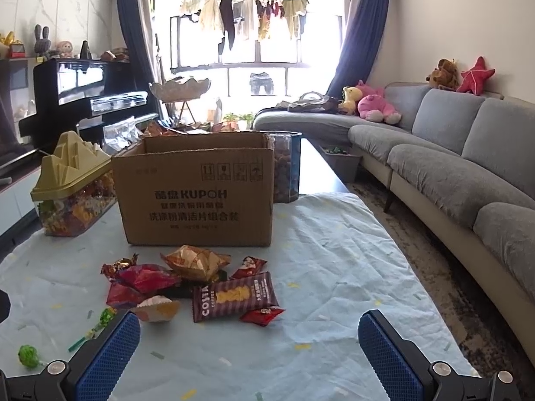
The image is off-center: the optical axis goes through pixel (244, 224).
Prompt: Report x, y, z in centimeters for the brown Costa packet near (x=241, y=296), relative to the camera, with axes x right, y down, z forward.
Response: (-0.9, 7.0, 28.5)

